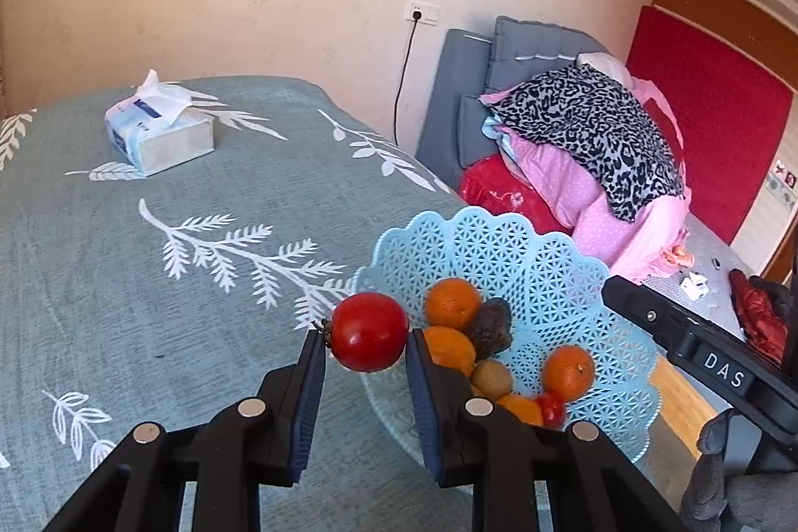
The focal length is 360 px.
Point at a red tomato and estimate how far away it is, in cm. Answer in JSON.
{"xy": [369, 339], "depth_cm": 11.3}
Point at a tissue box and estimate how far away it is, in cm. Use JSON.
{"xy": [158, 137], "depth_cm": 29.8}
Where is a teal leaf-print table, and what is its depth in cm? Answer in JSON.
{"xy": [80, 272], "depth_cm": 21.0}
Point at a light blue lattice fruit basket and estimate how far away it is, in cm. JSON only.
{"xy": [543, 266], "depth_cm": 26.3}
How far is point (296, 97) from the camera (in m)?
0.512
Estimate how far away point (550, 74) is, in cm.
133.7
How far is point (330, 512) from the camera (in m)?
0.140
